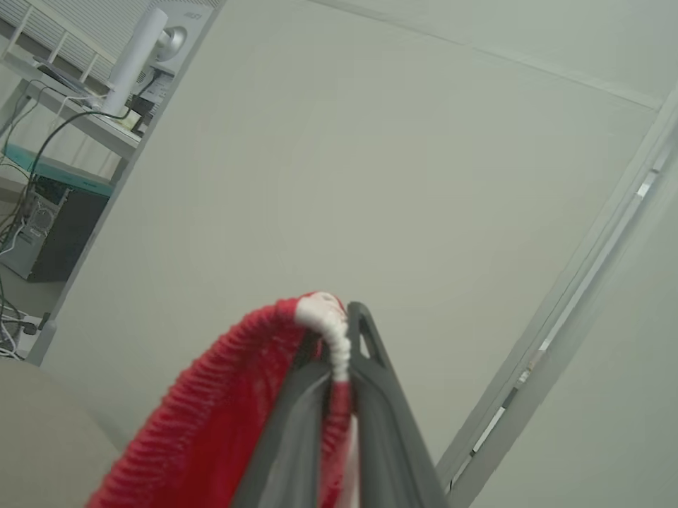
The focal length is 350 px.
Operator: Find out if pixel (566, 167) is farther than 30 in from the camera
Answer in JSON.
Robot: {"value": false}
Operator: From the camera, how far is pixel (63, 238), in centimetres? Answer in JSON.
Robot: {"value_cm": 140.7}
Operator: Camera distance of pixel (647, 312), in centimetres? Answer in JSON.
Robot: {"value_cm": 49.1}
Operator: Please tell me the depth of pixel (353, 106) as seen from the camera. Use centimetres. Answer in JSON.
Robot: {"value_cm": 71.5}
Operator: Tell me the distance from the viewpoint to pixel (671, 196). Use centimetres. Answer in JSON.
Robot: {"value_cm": 51.3}
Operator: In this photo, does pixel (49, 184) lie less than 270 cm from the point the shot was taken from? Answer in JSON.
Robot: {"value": true}
